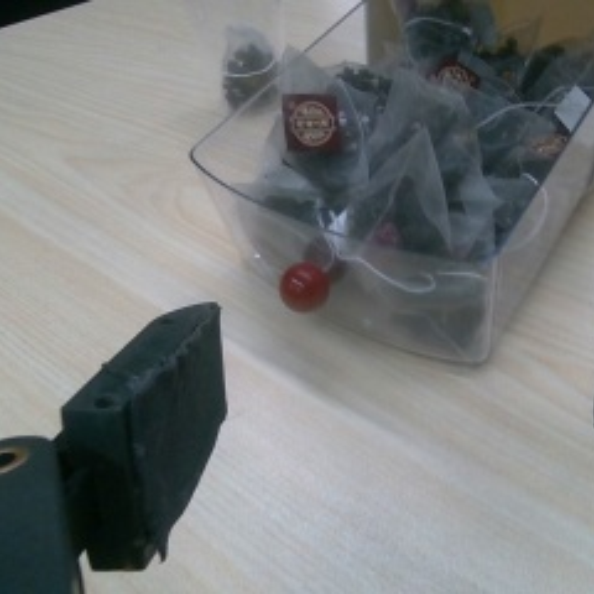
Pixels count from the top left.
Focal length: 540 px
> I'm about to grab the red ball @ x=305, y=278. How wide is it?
1.6 centimeters
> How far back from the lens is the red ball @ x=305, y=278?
18.1 centimeters
